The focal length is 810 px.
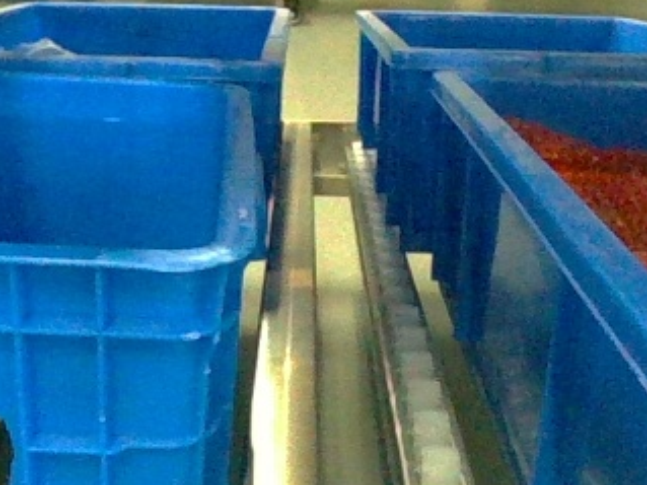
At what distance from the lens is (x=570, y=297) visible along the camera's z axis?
317 millimetres

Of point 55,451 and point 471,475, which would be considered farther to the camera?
point 471,475

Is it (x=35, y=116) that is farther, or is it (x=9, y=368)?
(x=35, y=116)

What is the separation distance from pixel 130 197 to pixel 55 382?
0.319 metres

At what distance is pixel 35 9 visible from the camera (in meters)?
1.030

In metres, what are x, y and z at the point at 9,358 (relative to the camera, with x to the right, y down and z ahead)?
(-0.109, 0.040, 0.274)

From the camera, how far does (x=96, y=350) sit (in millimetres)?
276

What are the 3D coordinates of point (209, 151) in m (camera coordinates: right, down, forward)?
(-0.080, -0.064, 0.573)

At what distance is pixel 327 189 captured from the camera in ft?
3.260

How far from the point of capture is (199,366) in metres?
0.287

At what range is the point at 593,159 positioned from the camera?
1.973ft

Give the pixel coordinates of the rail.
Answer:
(280, 449)

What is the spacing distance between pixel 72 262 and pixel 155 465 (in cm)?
9.0

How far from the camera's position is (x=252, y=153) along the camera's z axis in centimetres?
39.5

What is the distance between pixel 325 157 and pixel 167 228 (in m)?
0.488

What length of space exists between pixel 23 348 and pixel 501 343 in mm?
287

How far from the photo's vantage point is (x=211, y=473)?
1.056 feet

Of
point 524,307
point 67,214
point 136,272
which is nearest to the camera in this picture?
point 136,272
